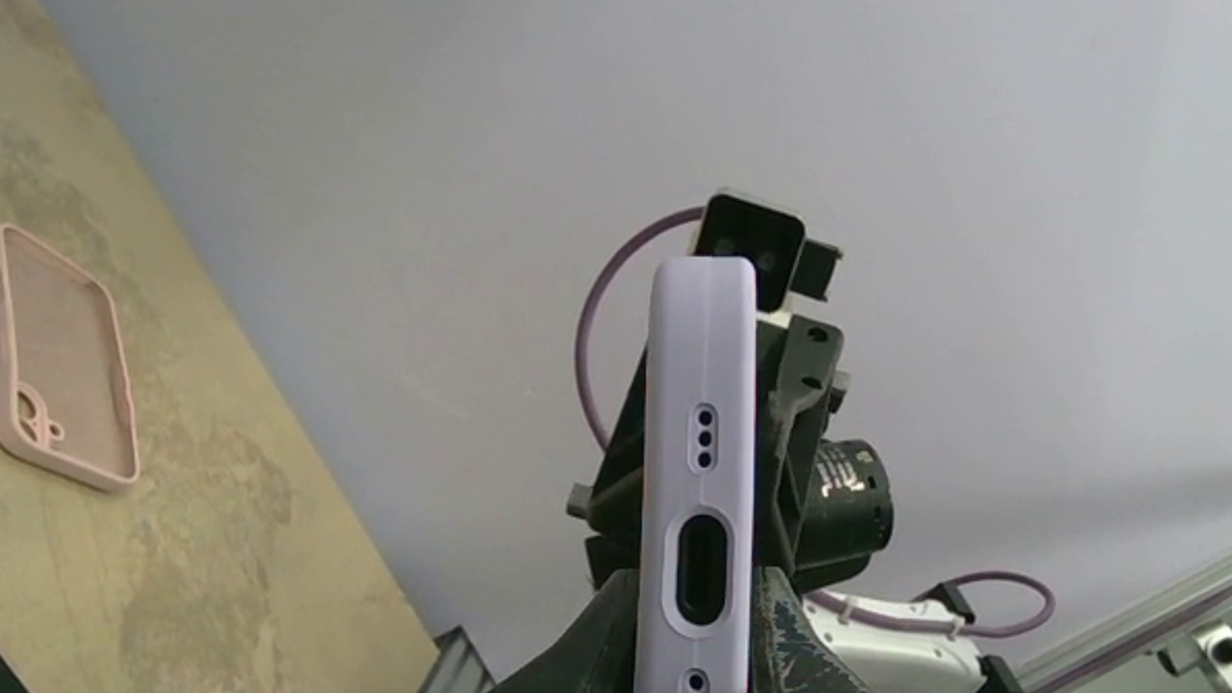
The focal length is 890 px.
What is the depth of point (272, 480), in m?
0.635
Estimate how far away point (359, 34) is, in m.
0.705
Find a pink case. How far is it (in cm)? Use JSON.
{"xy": [63, 398], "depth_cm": 46.4}
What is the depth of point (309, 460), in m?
0.700
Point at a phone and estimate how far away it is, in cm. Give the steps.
Location: (696, 505)
Edge pixels: (640, 577), (750, 580)
Span in the image = √((750 − 640)² + (580 − 577)²) = 110 px
Physical span ≈ 1.2 cm
Depth = focal length × physical span ÷ span in the image = 890 × 1.2 ÷ 110 = 9.7 cm
